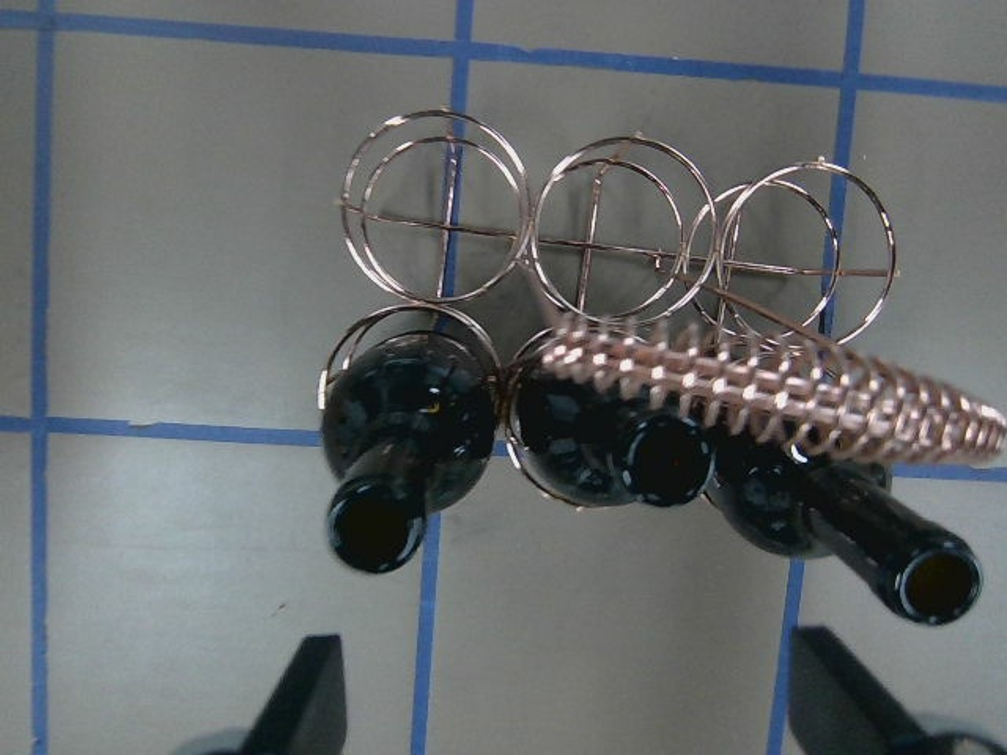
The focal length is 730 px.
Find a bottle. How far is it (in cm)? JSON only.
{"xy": [411, 409], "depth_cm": 27.4}
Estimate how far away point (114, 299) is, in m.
0.434
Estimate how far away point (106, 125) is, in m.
0.423
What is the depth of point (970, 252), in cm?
45.1
